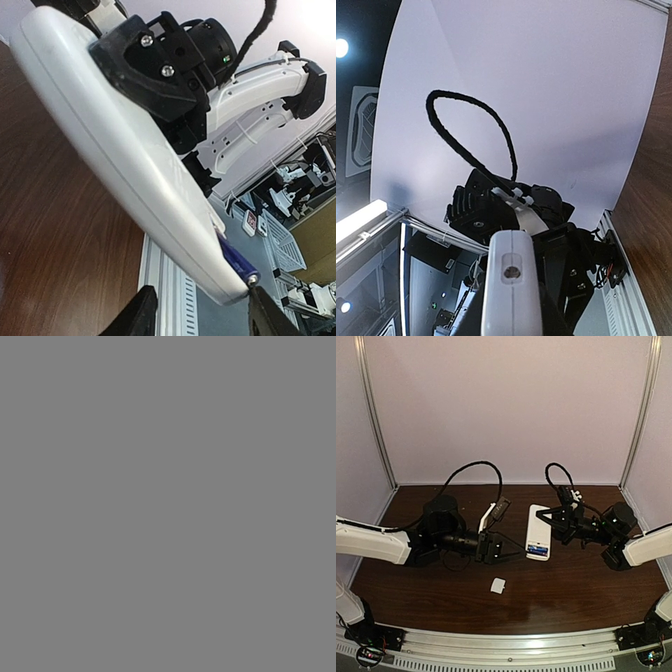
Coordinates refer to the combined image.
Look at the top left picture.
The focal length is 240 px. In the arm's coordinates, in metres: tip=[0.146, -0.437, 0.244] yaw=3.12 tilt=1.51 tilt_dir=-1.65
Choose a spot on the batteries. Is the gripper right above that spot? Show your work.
Batteries: at (237, 260)
Going straight down, the gripper lands at: (202, 297)
Gap right in the picture ≈ 0.003 m
Gap up in the picture ≈ 0.011 m
Picture right, in the arm's axes = (cos(yaw), sin(yaw)) = (cos(3.12), sin(3.12)) = (-1.000, 0.022)
Picture up, in the arm's axes = (-sin(yaw), cos(yaw)) = (-0.022, -1.000)
Move = gap right · picture right + gap up · picture up = 0.003 · (-1.000, 0.022) + 0.011 · (-0.022, -1.000) = (-0.003, -0.011) m
Target = tip + move = (0.146, -0.437) + (-0.003, -0.011) = (0.143, -0.448) m
Distance to move = √((-0.003)² + (-0.011)²) = 0.011 m
Lined up (within 0.02 m)? 0.011 < 0.02, so yes
